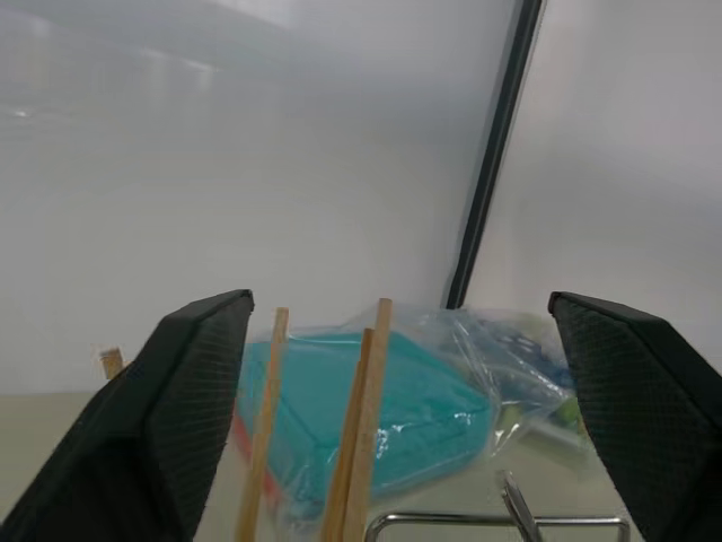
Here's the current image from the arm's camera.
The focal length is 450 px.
The spot at pixel (239, 315) vs the spot at pixel (416, 213): is the first one nearer the camera? Answer yes or no.

yes

Let me know the depth of the spot at pixel (287, 494).

346 millimeters

Along the viewing direction, how far away is the spot at pixel (424, 203)?

832 millimeters

Calculate the distance from the spot at pixel (392, 424) to the spot at pixel (287, 494).

100 millimeters

Work out how far the spot at pixel (525, 28) is from the camera's viewpoint.

780 millimeters

In this picture, how far from the camera is the spot at pixel (392, 424)?

374 millimeters

The spot at pixel (641, 329) closer than 180 millimeters to the lens? Answer yes or no.

yes

